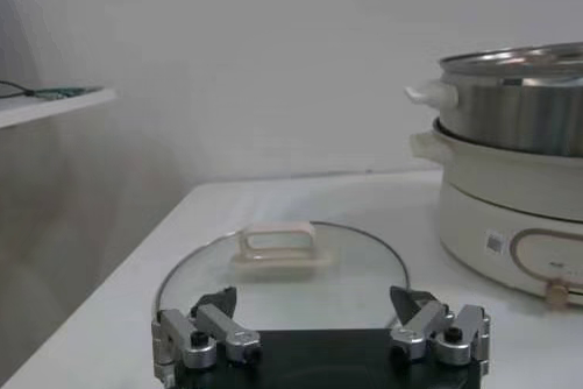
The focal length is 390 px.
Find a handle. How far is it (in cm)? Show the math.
Location: (434, 93)
Opposite edges: (406, 94), (457, 94)
Apparent size = 457 - 406 = 51 px
Actual size ≈ 5.2 cm
Distance = focal length · actual size / apparent size = 390 · 5.2 / 51 = 39.8 cm
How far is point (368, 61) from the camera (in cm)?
69.4
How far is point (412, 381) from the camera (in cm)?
13.9
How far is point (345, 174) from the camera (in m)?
0.781
